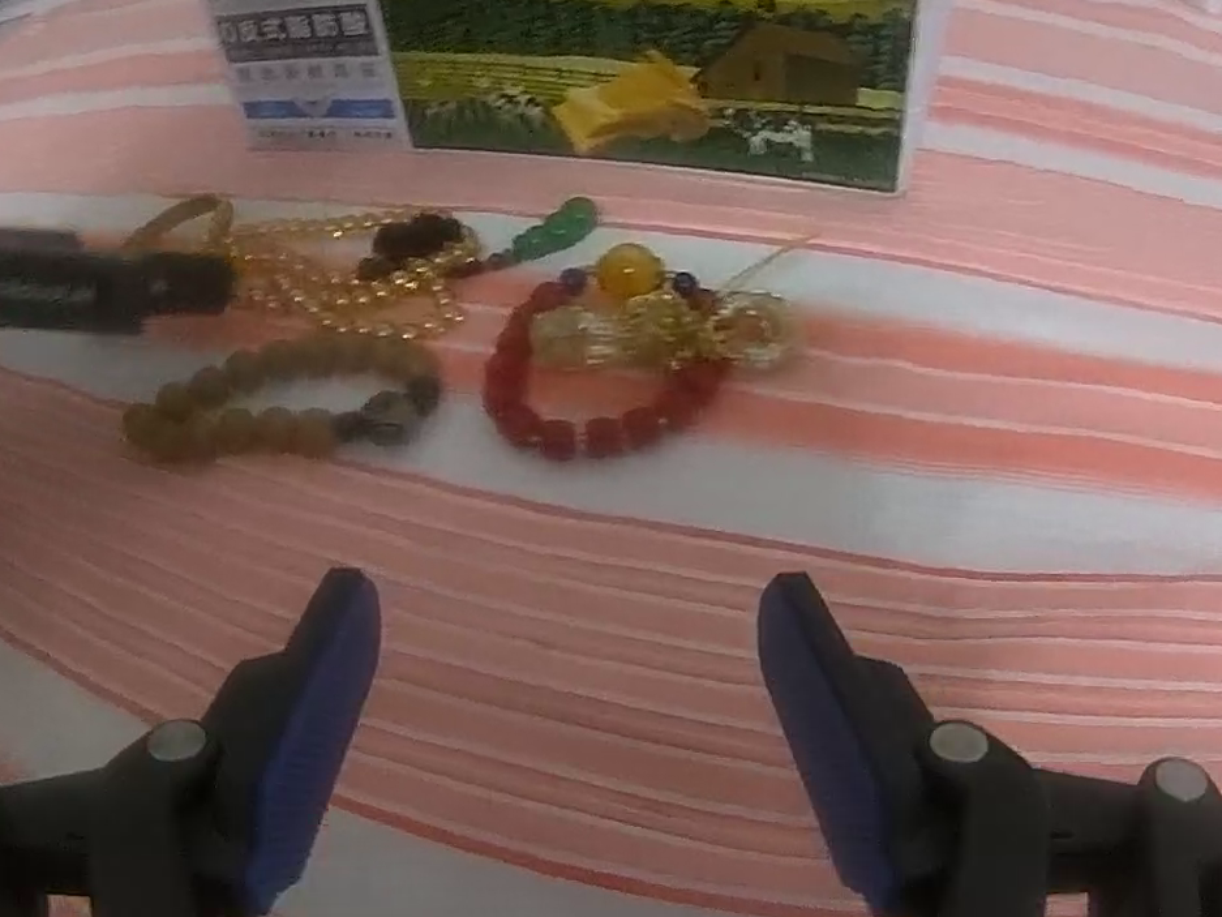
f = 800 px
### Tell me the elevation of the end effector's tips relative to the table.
Approx. 3.2 cm.

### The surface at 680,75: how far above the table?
Approx. 3.8 cm.

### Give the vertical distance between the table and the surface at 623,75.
Approx. 3.7 cm.

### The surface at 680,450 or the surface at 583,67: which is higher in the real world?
The surface at 583,67.

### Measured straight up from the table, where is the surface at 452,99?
Approx. 2.4 cm.

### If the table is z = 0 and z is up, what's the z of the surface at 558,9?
Approx. 6.0 cm.

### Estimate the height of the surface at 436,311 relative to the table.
Approx. 0.0 cm.

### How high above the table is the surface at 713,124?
Approx. 2.1 cm.

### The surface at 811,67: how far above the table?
Approx. 4.6 cm.

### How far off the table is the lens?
Approx. 14.9 cm.

